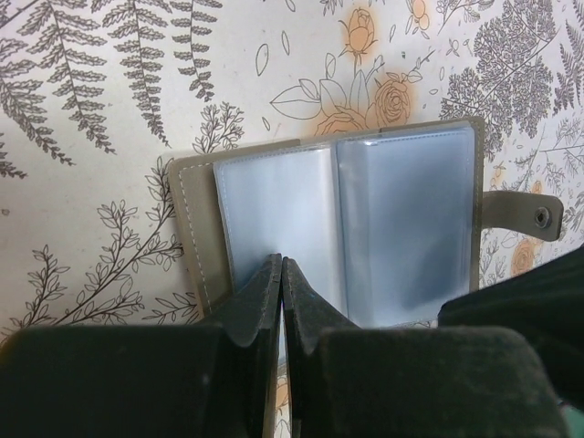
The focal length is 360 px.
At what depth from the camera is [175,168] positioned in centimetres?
12.6

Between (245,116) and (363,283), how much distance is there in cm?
9.8

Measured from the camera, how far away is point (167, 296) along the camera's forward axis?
5.23 inches

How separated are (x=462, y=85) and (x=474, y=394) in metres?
0.225

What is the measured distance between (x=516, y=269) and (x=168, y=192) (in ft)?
0.950

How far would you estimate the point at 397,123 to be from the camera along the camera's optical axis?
18.7 centimetres

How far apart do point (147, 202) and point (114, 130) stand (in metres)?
0.025

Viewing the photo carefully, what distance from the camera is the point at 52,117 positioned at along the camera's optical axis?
10.5cm

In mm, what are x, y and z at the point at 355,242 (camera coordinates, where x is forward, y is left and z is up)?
(171, -33, -10)

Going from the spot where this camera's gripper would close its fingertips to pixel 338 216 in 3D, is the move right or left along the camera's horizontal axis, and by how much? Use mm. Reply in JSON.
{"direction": "right", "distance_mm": 26}

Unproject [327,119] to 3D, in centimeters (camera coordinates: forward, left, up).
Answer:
(16.1, -1.9, 4.6)

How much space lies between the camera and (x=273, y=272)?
12.3 centimetres

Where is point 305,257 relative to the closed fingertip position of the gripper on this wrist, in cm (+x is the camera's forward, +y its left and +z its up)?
(1.3, -1.1, 0.2)

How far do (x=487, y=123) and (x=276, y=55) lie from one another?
0.166 meters

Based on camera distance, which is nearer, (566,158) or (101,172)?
(101,172)

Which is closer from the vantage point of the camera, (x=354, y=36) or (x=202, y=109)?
(x=202, y=109)

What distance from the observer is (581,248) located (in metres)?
0.130

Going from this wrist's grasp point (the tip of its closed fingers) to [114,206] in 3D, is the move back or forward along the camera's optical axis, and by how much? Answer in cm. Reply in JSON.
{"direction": "back", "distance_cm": 3.1}

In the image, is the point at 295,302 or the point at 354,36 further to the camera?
the point at 354,36

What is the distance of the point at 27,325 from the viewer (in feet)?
0.360

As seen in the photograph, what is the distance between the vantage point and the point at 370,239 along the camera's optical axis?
0.169 metres

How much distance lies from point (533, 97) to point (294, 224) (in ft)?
0.757

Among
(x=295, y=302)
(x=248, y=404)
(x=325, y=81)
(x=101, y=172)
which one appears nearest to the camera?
(x=248, y=404)

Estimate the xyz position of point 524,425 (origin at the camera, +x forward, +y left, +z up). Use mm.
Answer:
(29, -20, -17)

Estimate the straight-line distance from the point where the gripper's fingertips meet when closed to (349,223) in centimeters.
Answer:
4.1

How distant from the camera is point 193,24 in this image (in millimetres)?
123

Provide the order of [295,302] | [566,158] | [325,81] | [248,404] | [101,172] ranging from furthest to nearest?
[566,158] → [325,81] → [101,172] → [295,302] → [248,404]
